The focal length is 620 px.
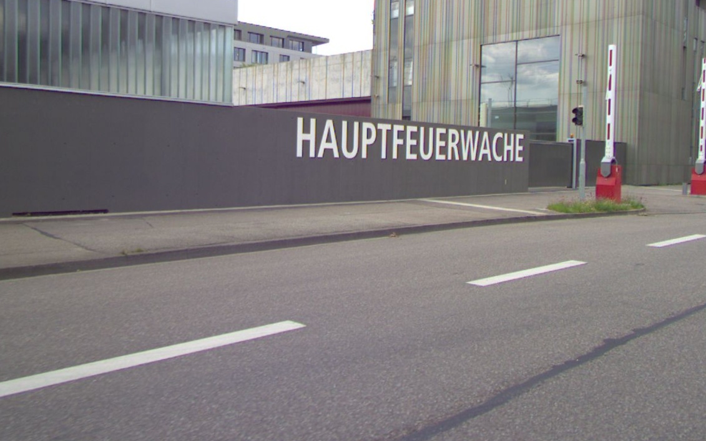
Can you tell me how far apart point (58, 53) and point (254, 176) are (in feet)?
18.4

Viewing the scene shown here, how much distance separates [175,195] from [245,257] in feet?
16.5

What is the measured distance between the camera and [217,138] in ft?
47.0

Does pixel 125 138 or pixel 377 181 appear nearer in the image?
pixel 125 138

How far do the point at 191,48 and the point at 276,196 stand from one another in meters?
4.26

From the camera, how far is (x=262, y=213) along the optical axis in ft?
46.0

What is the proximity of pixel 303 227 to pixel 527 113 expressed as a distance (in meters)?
35.5

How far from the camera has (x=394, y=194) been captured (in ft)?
64.0

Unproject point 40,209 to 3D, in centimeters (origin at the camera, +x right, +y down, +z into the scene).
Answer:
(-605, -16, 1136)

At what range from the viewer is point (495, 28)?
40.6m

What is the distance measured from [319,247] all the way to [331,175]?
6991 mm

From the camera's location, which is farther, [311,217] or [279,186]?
[279,186]

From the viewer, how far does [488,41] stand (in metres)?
39.2

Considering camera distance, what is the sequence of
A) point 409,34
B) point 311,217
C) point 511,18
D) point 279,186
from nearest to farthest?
point 311,217, point 279,186, point 511,18, point 409,34

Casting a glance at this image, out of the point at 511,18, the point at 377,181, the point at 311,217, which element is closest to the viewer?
the point at 311,217

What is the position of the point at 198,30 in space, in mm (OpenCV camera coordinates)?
(-3543, -4209, 13647)

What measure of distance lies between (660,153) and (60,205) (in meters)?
33.1

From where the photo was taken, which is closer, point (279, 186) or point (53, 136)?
point (53, 136)

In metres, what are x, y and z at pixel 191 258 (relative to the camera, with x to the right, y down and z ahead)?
(-2.41, 0.56, 9.12)

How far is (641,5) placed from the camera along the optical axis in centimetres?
3354

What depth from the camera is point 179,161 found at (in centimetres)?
1356

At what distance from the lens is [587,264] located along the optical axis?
9.90 meters

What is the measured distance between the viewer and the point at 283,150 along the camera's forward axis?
52.2ft
